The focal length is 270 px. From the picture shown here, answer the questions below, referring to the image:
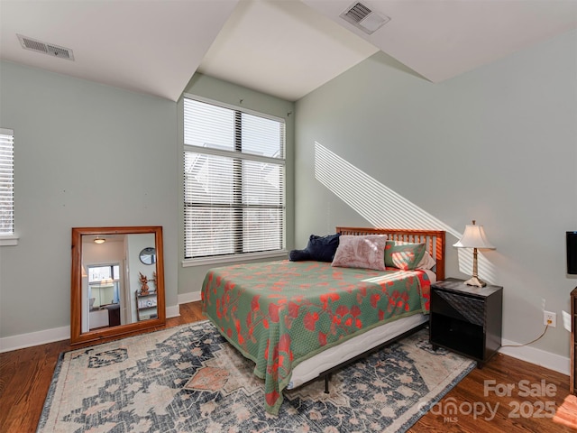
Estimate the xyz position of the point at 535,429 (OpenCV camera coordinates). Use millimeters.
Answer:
(1405, 1211, 1555)

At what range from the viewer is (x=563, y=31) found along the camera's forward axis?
2.11 meters

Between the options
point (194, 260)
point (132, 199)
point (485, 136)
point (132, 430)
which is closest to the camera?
point (132, 430)

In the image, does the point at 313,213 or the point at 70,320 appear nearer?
the point at 70,320

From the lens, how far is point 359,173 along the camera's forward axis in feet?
12.2

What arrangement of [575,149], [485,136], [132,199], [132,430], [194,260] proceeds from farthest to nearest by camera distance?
1. [194,260]
2. [132,199]
3. [485,136]
4. [575,149]
5. [132,430]

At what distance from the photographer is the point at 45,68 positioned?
2.62 meters

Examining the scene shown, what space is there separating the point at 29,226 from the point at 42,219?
0.12 m

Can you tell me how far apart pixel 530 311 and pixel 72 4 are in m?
4.14

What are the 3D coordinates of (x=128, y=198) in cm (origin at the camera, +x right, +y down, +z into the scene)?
(-180, -21, 308)

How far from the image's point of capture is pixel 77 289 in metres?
2.70

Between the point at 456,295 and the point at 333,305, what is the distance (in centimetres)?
119

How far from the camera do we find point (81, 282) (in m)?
2.73

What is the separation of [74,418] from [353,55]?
431cm

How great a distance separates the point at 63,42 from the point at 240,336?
2.75 meters

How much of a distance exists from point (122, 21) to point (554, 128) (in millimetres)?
3403

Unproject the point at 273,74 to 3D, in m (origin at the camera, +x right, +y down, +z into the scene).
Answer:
(-0.21, -2.03, 3.91)

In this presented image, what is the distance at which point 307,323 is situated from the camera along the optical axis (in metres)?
1.75

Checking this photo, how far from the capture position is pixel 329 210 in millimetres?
4195

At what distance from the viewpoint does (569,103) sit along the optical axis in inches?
82.9

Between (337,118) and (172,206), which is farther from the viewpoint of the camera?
(337,118)

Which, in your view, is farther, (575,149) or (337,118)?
(337,118)

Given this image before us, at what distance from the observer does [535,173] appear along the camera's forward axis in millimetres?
2264
